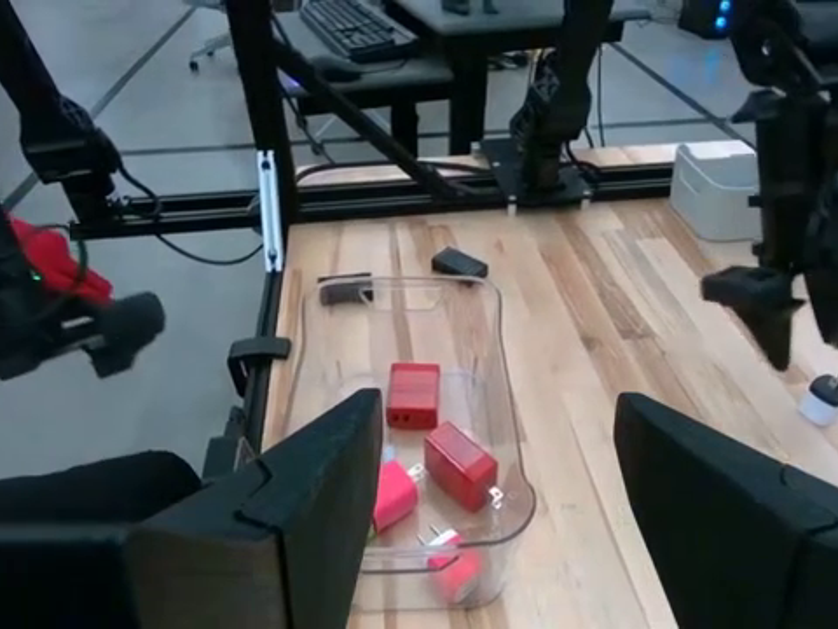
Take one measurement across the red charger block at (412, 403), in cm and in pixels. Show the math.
Physical size ~ 5.9 cm
Opposite edges: (412, 364), (412, 428)
Apparent size = 428 - 364 = 64 px
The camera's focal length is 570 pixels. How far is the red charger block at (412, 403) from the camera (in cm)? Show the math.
Distance from the camera = focal length * physical size / apparent size = 570 * 5.9 / 64 = 52.5 cm
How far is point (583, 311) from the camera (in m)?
0.64
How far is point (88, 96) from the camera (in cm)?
345.7
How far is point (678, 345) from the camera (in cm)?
59.6
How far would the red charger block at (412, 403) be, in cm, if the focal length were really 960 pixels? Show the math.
Distance from the camera = focal length * physical size / apparent size = 960 * 5.9 / 64 = 88.5 cm
